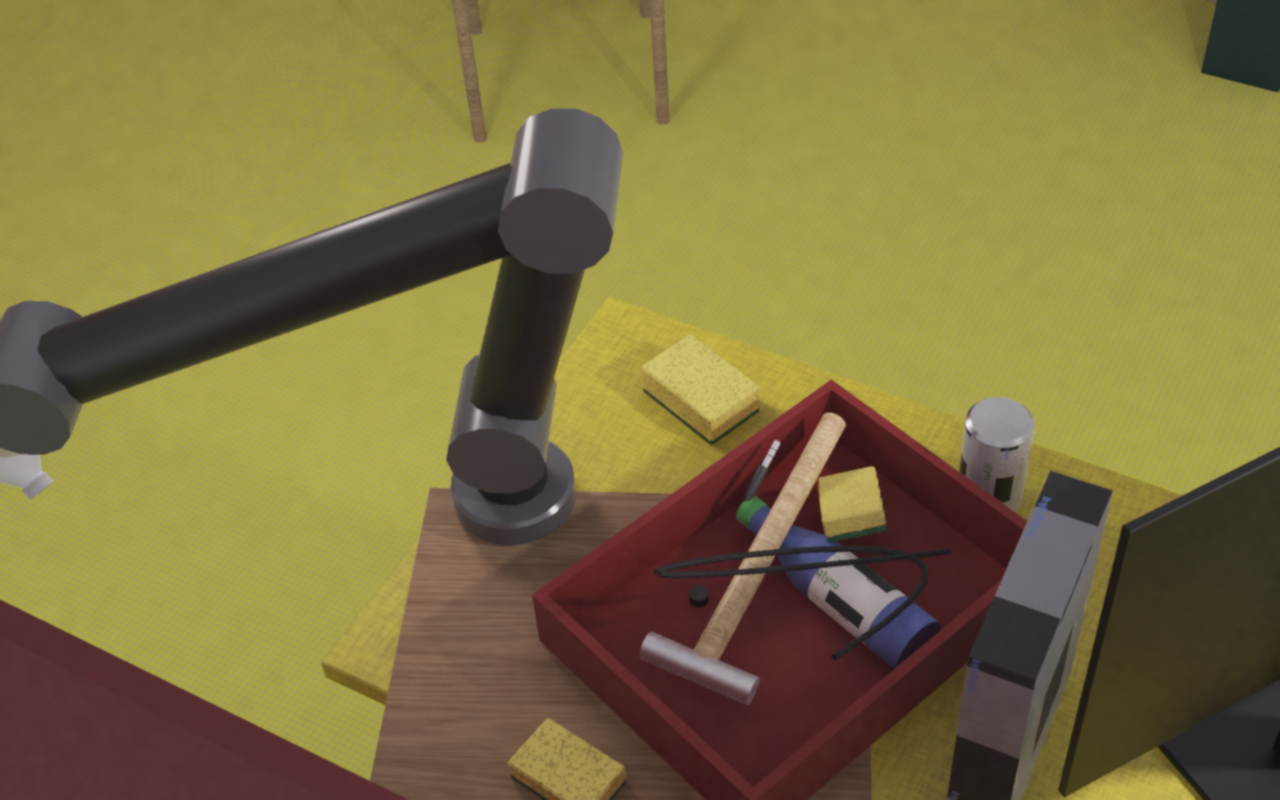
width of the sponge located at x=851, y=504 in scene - 0.06 meters
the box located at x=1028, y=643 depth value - 1.32 meters
